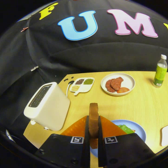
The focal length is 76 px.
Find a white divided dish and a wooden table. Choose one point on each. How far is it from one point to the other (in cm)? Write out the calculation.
White divided dish: pixel (89, 87), depth ≈ 45.4 cm
Wooden table: pixel (153, 105), depth ≈ 26.6 cm
Difference in the image plane ≈ 31.6 cm
Depth difference = 45.4 - 26.6 = 18.8 cm
Total distance = sqrt(difference in the image plane^2 + depth difference^2) = sqrt(31.6^2 + 18.8^2) = 36.8 cm
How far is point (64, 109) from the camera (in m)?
0.309
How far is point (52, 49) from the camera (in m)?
0.567
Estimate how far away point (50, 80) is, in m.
0.819
